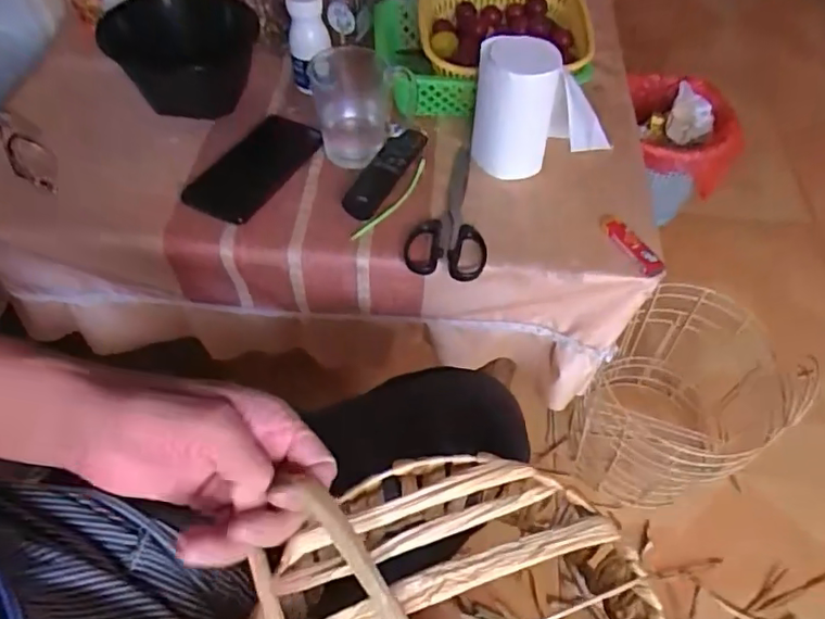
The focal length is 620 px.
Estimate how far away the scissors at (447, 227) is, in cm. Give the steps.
Edge pixels: (458, 149), (480, 277)
Actual span across the view ~ 13.7 cm
Apparent span = sqrt((480 - 458)**2 + (277 - 149)**2) = 130 px
Distance from the camera = focal length * actual span / apparent span = 620 * 13.7 / 130 = 65.3 cm
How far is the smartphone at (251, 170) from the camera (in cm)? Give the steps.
Edge pixels: (204, 214), (308, 125)
Actual span across the view ~ 14.8 cm
Apparent span = sqrt((308 - 204)**2 + (214 - 125)**2) = 137 px
Distance from the camera = focal length * actual span / apparent span = 620 * 14.8 / 137 = 67.0 cm
